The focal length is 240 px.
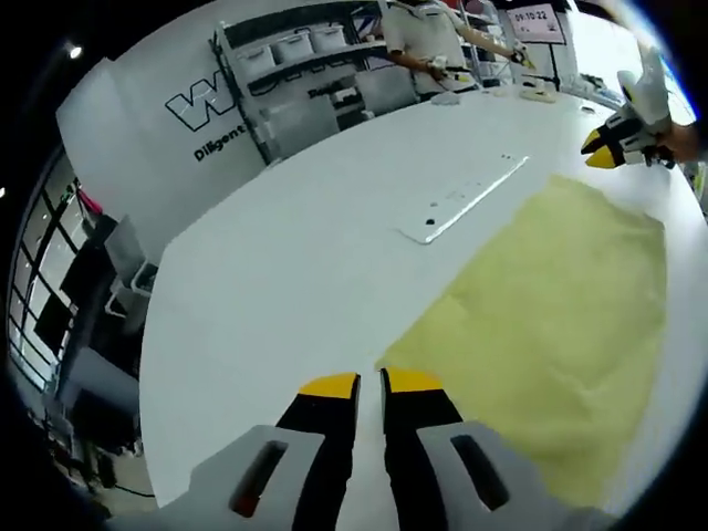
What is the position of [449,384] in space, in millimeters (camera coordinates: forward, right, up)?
(131, 59, -78)

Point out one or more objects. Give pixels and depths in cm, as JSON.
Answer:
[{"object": "white table", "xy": [277, 277], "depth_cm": 26.9}, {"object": "yellow garment", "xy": [554, 332], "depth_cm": 12.3}]

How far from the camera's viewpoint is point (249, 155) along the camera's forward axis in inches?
74.99

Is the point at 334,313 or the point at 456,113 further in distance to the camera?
the point at 456,113

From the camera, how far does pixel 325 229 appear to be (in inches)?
12.04

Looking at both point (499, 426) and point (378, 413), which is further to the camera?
point (378, 413)

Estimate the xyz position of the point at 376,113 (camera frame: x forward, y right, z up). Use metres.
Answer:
(1.609, 0.136, 1.224)

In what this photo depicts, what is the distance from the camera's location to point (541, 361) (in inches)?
4.49

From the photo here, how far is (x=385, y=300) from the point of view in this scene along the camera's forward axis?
201 mm

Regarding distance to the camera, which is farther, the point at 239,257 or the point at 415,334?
the point at 239,257

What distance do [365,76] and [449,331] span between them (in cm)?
207.6

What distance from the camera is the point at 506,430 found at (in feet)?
0.302

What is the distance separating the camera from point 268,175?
61.3cm

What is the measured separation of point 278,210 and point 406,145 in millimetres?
295

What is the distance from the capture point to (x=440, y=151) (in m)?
0.384

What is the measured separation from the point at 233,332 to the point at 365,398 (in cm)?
16.6

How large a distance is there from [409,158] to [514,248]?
277 millimetres

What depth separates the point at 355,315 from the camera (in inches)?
7.84
